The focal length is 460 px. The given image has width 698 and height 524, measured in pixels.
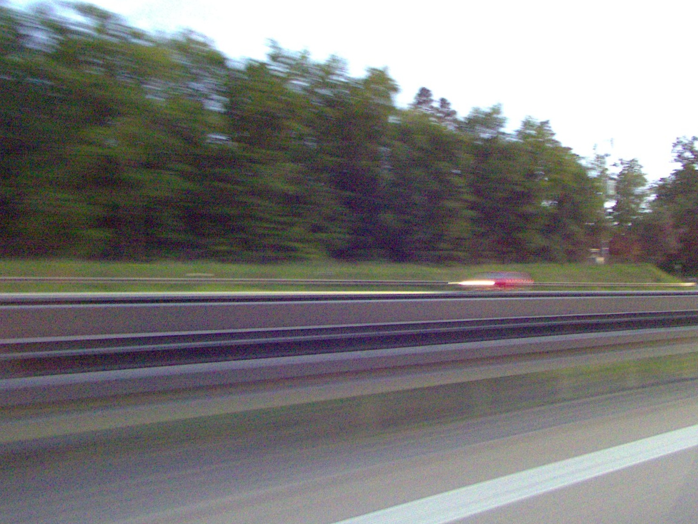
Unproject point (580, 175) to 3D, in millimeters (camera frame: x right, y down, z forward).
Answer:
(27044, -9627, 51889)

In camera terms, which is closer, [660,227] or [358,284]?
[358,284]

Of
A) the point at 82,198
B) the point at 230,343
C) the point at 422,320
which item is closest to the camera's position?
the point at 422,320

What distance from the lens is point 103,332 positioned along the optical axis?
3.10 meters

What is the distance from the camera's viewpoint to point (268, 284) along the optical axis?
103ft

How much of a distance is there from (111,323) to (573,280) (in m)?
47.9

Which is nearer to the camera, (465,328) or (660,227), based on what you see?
(465,328)

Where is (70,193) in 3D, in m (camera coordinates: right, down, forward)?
(-18.92, -4.47, 33.25)

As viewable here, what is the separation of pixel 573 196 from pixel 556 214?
2.63m

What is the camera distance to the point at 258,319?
11.5ft

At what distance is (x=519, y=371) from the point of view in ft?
14.4

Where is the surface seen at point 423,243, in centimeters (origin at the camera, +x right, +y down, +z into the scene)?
(755, -176, 4585)

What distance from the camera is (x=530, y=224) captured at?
177 feet

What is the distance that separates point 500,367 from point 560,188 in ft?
182

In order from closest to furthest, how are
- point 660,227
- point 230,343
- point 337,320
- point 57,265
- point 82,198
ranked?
point 337,320 < point 230,343 < point 57,265 < point 82,198 < point 660,227

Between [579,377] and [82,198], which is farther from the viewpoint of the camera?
[82,198]

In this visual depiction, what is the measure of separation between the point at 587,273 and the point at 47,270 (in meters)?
46.4

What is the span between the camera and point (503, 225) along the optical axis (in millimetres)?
48825

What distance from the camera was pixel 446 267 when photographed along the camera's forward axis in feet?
148

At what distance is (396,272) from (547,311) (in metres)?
31.9

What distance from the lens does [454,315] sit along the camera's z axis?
14.2 ft

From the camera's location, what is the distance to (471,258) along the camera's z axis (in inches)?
1899

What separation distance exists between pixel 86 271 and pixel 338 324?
2874cm
